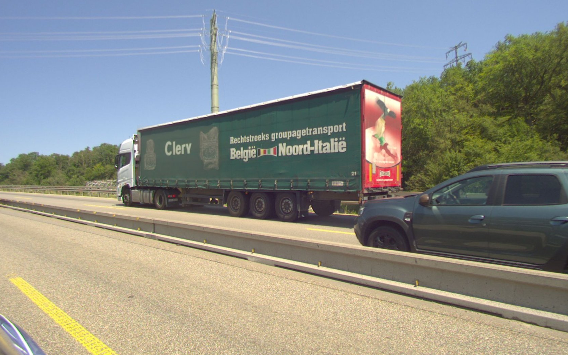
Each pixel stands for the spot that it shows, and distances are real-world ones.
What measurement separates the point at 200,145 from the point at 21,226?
22.2ft

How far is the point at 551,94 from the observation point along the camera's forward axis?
4544 cm

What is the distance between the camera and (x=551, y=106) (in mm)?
45695

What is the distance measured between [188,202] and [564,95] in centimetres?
5308

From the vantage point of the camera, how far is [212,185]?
13.8 metres

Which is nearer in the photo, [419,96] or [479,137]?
[419,96]

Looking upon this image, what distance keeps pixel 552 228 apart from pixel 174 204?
47.7ft

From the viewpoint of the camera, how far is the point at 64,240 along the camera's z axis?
28.7 ft

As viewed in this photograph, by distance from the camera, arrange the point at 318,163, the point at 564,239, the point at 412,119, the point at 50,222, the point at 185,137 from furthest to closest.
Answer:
the point at 185,137 → the point at 50,222 → the point at 318,163 → the point at 412,119 → the point at 564,239

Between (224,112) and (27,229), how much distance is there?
24.6 feet

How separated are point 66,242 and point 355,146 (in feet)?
25.6

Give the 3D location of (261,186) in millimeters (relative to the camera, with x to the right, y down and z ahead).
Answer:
(-800, 292, 11873)

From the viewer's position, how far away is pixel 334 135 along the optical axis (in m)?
9.76

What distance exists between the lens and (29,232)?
10.3 m

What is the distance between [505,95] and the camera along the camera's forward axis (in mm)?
54680

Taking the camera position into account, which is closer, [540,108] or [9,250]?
[9,250]

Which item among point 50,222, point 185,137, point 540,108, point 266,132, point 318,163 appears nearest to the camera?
point 318,163

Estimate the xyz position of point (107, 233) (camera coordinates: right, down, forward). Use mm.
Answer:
(-5087, 1558, 9835)

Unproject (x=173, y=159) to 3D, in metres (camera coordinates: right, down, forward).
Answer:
(-5.07, -0.82, 15.64)

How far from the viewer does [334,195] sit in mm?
10066

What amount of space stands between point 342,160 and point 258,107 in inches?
155

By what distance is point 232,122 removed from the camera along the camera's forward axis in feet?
42.6

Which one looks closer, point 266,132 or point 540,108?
point 266,132
